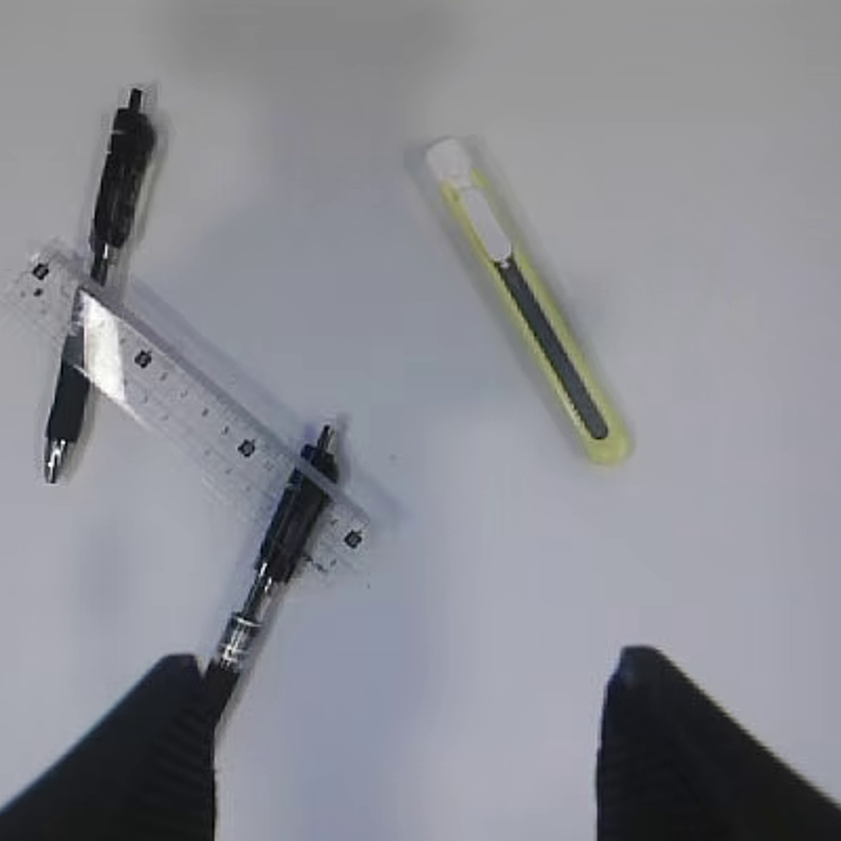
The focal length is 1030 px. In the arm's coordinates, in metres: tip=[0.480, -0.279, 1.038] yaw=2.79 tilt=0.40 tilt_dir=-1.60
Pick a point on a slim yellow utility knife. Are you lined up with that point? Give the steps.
Slim yellow utility knife: pixel (467, 190)
Spot straight below the gripper: (474, 501)
Offset right in the image ≈ -0.003 m
Offset up in the image ≈ 0.109 m
Image right, in the arm's axes = (cos(yaw), sin(yaw)) = (cos(2.79), sin(2.79)) = (-0.939, 0.344)
Image up, in the arm's axes = (-sin(yaw), cos(yaw)) = (-0.344, -0.939)
Move = offset right × image right + offset up × image up = -0.003 × (-0.939, 0.344) + 0.109 × (-0.344, -0.939) = (-0.035, -0.103) m
Goal = tip + move = (0.480, -0.279) + (-0.035, -0.103) = (0.445, -0.382) m
Length of the move = √((-0.035)² + (-0.103)²) = 0.109 m
Lined up (within 0.02 m)? 0.109 ≥ 0.02, so no
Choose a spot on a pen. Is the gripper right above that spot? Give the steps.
Pen: pixel (131, 137)
Spot straight below the gripper: (474, 501)
Offset right in the image ≈ -0.124 m
Offset up in the image ≈ 0.131 m
Image right, in the arm's axes = (cos(yaw), sin(yaw)) = (cos(2.79), sin(2.79)) = (-0.939, 0.344)
Image up, in the arm's axes = (-sin(yaw), cos(yaw)) = (-0.344, -0.939)
Move = offset right × image right + offset up × image up = -0.124 × (-0.939, 0.344) + 0.131 × (-0.344, -0.939) = (0.071, -0.166) m
Goal = tip + move = (0.480, -0.279) + (0.071, -0.166) = (0.551, -0.445) m
Length of the move = √(0.071² + (-0.166)²) = 0.181 m
Lined up (within 0.02 m)? 0.181 ≥ 0.02, so no
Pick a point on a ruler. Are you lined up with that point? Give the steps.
Ruler: pixel (144, 368)
Spot straight below the gripper: (474, 501)
Offset right in the image ≈ -0.118 m
Offset up in the image ≈ 0.047 m
Image right, in the arm's axes = (cos(yaw), sin(yaw)) = (cos(2.79), sin(2.79)) = (-0.939, 0.344)
Image up, in the arm's axes = (-sin(yaw), cos(yaw)) = (-0.344, -0.939)
Move = offset right × image right + offset up × image up = -0.118 × (-0.939, 0.344) + 0.047 × (-0.344, -0.939) = (0.095, -0.085) m
Goal = tip + move = (0.480, -0.279) + (0.095, -0.085) = (0.575, -0.364) m
Length of the move = √(0.095² + (-0.085)²) = 0.127 m
Lined up (within 0.02 m)? 0.127 ≥ 0.02, so no
